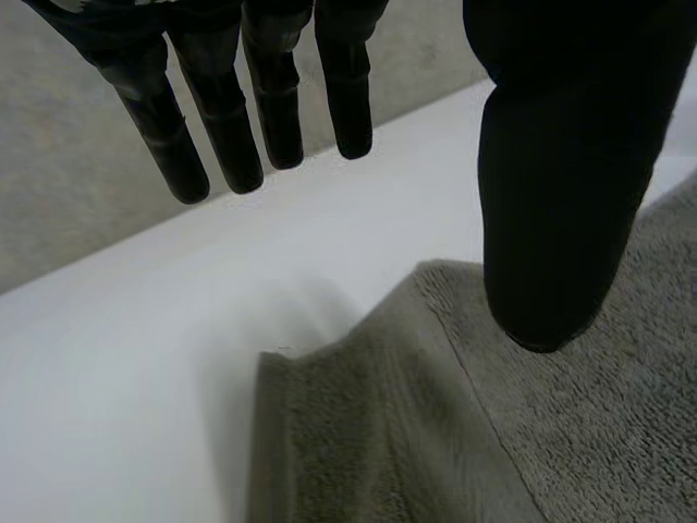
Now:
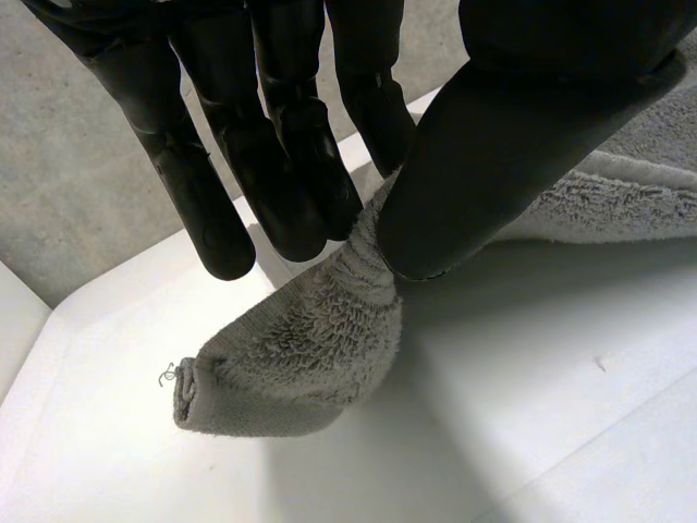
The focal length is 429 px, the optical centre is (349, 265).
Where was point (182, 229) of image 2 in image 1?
[79, 260]
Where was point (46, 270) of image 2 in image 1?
out of view
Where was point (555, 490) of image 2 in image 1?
out of view
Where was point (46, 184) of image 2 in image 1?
out of view
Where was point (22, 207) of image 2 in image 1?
out of view
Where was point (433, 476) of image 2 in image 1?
out of view
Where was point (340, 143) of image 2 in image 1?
[265, 178]
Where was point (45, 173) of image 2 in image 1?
out of view
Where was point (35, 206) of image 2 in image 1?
out of view
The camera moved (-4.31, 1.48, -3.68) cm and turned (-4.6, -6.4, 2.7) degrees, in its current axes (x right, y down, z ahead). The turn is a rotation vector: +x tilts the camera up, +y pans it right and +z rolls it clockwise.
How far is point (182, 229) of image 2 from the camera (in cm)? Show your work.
Match in image 1: (79, 260)
Lens distortion: small
Without the rotation = (79, 260) rotated by (4.6, 6.4, -2.7) degrees = (140, 238)
Parallax in x = 140 − 182 = -42 px
Pixels from centre = 140 − 349 = -209 px
Depth = (focal length × move right − pixels from centre × move ahead) / parallax = (429 × (-4.31) − (-209) × (-3.68)) / (-42) = (-1848.99 − 769.12) / (-42) = -2618.11 / (-42) = 62.3 cm
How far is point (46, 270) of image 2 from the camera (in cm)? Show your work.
Match in image 1: out of view, so can't triangulate
Estimated depth ≈ 57.7 cm
